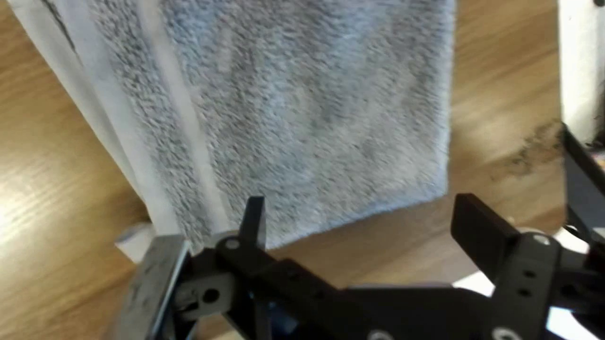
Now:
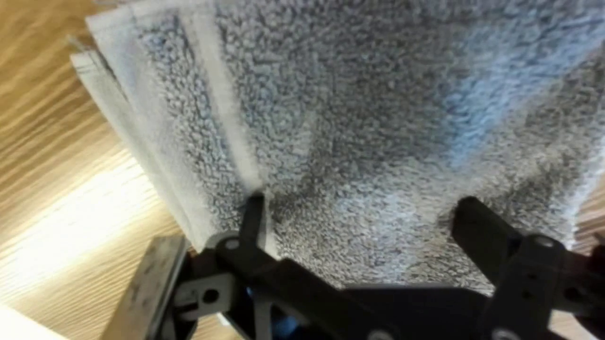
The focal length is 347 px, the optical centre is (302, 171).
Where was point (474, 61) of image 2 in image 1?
out of view
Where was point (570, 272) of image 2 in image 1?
on the gripper
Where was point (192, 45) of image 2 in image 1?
out of view
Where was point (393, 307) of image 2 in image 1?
on the gripper
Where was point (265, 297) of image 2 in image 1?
on the gripper
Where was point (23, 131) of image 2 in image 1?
out of view
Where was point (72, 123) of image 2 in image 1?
out of view
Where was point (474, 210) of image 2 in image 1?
on the gripper
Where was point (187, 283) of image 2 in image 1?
on the gripper
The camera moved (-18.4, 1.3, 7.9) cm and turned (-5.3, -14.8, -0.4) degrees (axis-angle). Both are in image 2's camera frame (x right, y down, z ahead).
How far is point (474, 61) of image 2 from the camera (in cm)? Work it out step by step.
In image 1: out of view, so can't triangulate
Estimated depth ≈ 12.2 cm
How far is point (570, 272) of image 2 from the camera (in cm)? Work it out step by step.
In image 1: it moves with the camera, so can't triangulate
Estimated depth ≈ 11.1 cm
